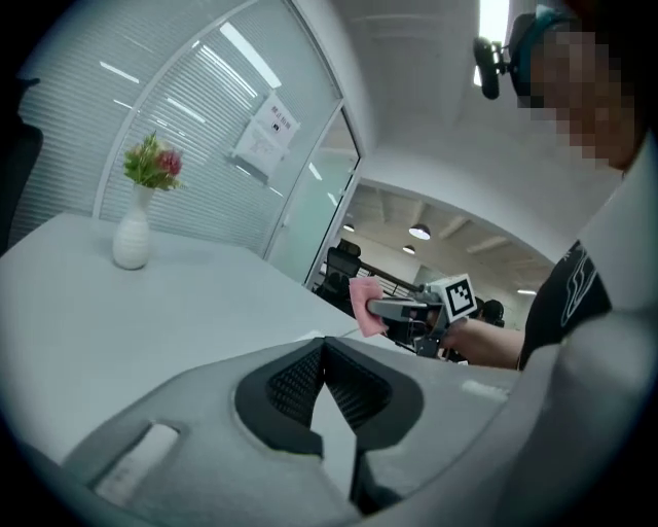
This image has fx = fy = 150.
So how far away from us is point (357,286) in this picture (centimeters)? Number only.
Answer:
27.6
So how much further back is point (394,331) than point (296,353), then (centimeters)? Number only.
Answer:
19.6
What's the camera's distance to point (407,208) (centimeters)? Number only.
Answer:
386.4
Any idea how far point (394,331) is from point (407,208) (centimeters)? Number only.
Answer:
442.7
When you look at this picture and think about how far things are from the camera, which would you say is nearer, point (292,370) or point (378,138)?
Answer:
point (292,370)
So how far is point (296,353) from point (313,240) (centimeters)? Number only.
Answer:
207.4
What's the range from the camera to point (313,240) (centimeters)? Number only.
Answer:
211.8
